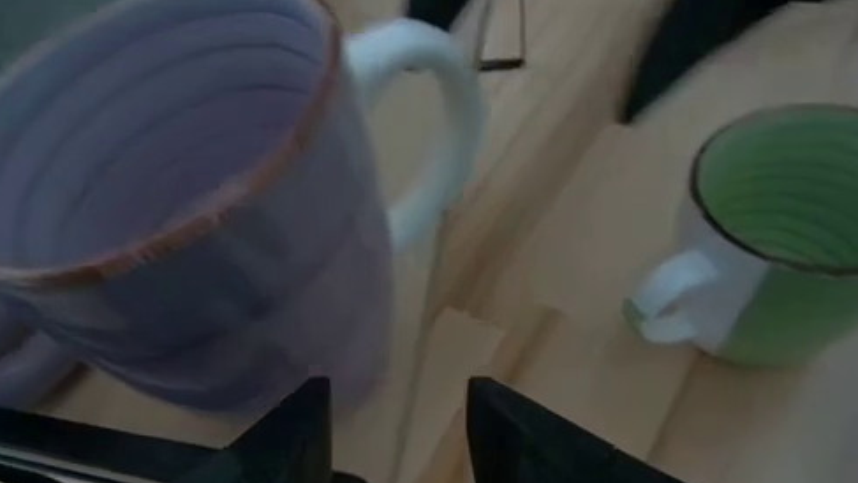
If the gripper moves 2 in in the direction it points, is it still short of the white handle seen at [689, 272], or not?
yes
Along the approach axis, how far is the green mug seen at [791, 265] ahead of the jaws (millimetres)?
approx. 100 mm
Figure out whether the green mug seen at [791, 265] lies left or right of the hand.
right
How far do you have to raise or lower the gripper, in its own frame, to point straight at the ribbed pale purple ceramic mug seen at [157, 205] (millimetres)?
up 27 mm
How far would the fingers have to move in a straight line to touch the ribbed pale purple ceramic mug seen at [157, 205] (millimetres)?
approx. 97 mm
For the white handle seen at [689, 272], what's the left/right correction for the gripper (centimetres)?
right 12.6 cm
